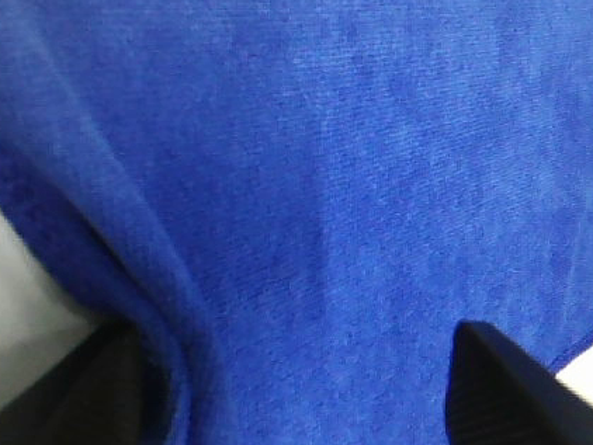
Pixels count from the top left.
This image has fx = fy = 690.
TCP lateral offset to the towel seen at (336, 96) (millimetres):
right by 11
the towel seen at (336, 96) along-axis offset from the gripper tips (millimetres):
51
fingers-to-towel seen at (336, 96) vertical offset, gripper frame (millimetres):
up by 37
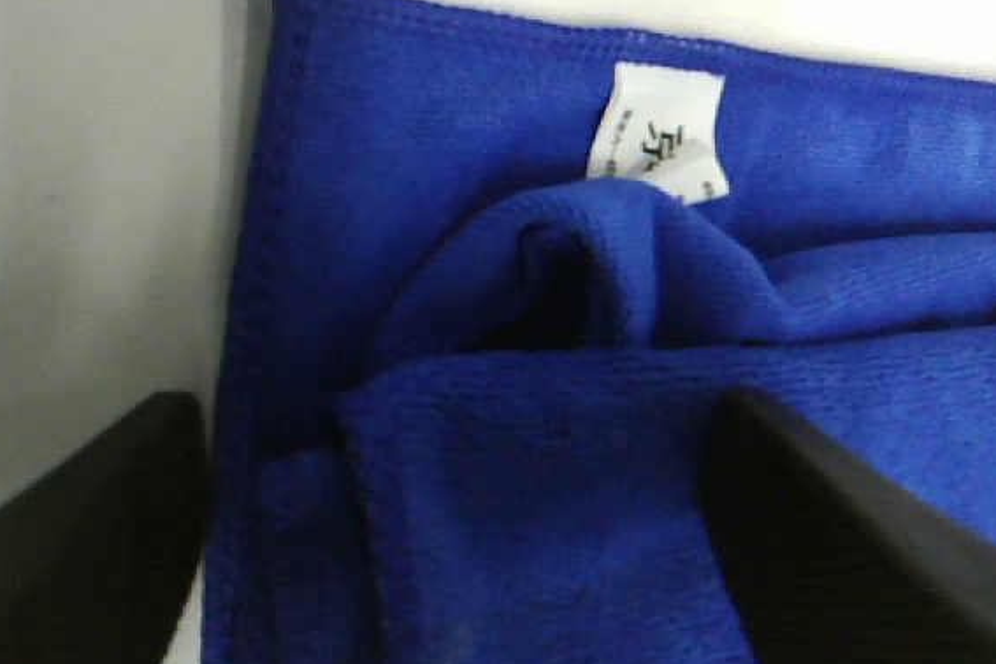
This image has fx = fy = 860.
TCP lateral offset to the white label seen at (656, 134) (millimetres):
right by 37
the white label seen at (656, 134) along-axis offset from the gripper tips (millimetres):
48
fingers-to-white label seen at (656, 134) vertical offset, gripper frame (millimetres):
up by 33
